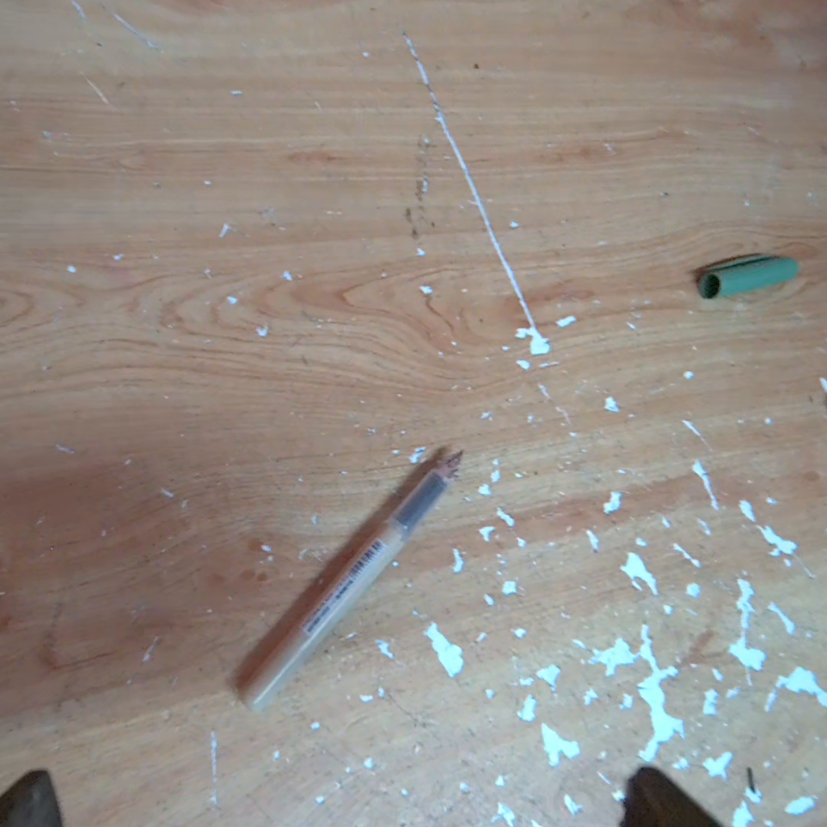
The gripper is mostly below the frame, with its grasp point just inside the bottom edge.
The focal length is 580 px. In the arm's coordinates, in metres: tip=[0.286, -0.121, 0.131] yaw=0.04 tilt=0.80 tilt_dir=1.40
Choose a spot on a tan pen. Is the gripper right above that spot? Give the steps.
Tan pen: at (293, 647)
Going straight down, the gripper lands at: (262, 728)
Gap right in the picture ≈ 0.010 m
Gap up in the picture ≈ 0.026 m
Picture right, in the arm's axes = (cos(yaw), sin(yaw)) = (cos(0.04), sin(0.04)) = (0.999, 0.040)
Picture up, in the arm's axes = (-sin(yaw), cos(yaw)) = (-0.040, 0.999)
Move = gap right * picture right + gap up * picture up = 0.010 * (0.999, 0.040) + 0.026 * (-0.040, 0.999) = (0.009, 0.026) m
Goal = tip + move = (0.286, -0.121) + (0.009, 0.026) = (0.295, -0.095) m
Distance to move = sqrt(0.009^2 + 0.026^2) = 0.028 m
Lined up (within 0.02 m)? 0.028 >= 0.02, so no
